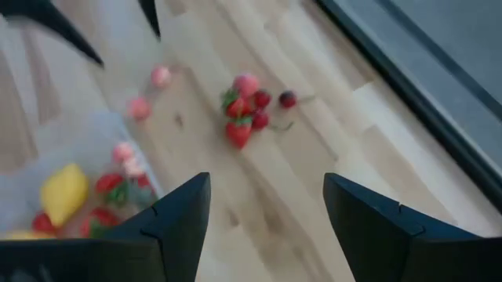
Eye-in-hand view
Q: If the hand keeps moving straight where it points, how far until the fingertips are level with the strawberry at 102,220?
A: It's 118 millimetres.
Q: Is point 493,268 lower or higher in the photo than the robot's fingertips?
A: In the photo, point 493,268 appears lower than the robot's fingertips.
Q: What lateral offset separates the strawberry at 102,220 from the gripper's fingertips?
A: 162 millimetres to the left, approximately.
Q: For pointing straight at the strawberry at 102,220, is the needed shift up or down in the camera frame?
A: Looks like down.
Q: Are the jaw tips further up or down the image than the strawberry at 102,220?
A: The jaw tips are further up in the image.
